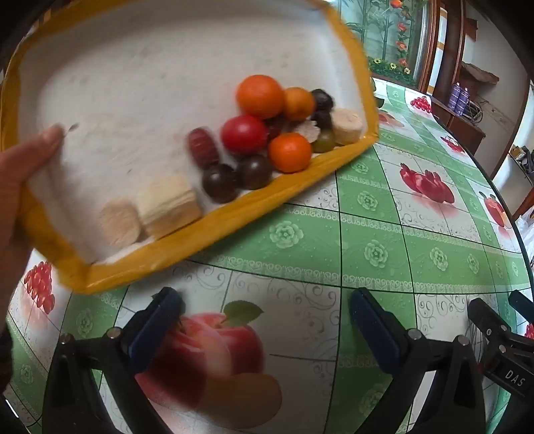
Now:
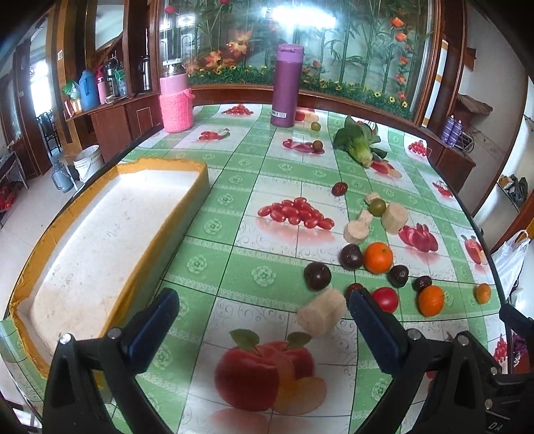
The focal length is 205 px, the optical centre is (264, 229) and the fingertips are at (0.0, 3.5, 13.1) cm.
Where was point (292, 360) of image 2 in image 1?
[227, 344]
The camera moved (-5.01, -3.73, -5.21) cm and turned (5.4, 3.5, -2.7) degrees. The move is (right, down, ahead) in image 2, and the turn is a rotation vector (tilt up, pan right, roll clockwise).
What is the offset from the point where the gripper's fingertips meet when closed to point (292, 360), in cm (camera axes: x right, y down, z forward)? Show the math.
Match in image 1: (227, 344)
Lens distortion: too large to triangulate
Depth by eye ≈ 14.0 cm
Right of the camera ≈ 2.3 cm
Down from the camera ≈ 10.5 cm
From the fingertips = (right, down, depth) − fingertips = (2.3, 10.5, 14.0) − (0.0, 3.5, 13.1) = (2.3, 7.0, 0.9) cm
Between the fingers? no
